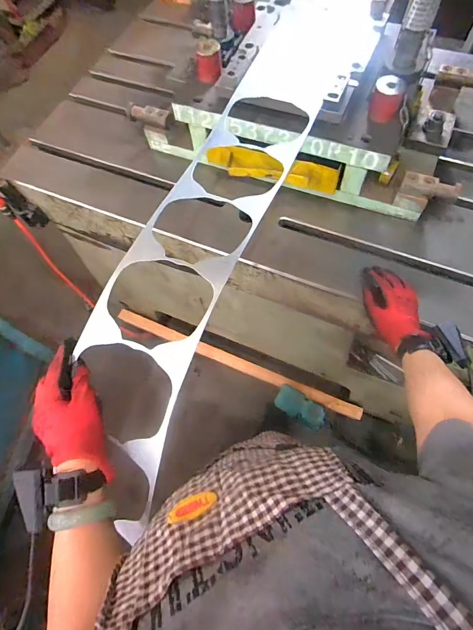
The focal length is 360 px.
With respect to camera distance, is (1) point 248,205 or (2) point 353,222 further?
(2) point 353,222

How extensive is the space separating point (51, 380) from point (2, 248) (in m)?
1.683

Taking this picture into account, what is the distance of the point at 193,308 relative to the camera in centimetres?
121.6

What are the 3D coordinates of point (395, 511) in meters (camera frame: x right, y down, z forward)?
(0.111, 0.137, 0.248)

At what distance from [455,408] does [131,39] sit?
123.2 centimetres

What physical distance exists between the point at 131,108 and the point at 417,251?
706 mm

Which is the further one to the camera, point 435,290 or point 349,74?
point 435,290

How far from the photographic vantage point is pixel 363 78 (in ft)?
2.139

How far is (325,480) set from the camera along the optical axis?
0.300 meters

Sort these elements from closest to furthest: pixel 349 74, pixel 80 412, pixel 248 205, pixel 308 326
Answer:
pixel 80 412 < pixel 248 205 < pixel 349 74 < pixel 308 326

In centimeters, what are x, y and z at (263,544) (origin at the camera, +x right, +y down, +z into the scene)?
(2.1, 17.6, 27.2)

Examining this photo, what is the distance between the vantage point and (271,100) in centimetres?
62.0

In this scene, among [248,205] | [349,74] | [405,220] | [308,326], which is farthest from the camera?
[308,326]

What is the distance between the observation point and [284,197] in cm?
73.8

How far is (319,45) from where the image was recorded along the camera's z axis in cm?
68.0

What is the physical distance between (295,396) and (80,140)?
3.570ft

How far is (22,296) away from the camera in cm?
176.0

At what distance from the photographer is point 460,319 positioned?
84.9cm

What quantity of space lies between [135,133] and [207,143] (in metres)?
0.358

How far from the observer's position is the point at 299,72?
0.634m

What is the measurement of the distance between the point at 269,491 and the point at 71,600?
0.765 ft

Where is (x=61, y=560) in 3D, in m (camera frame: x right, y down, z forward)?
(-0.182, 0.256, 0.371)

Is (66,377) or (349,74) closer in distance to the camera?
(66,377)
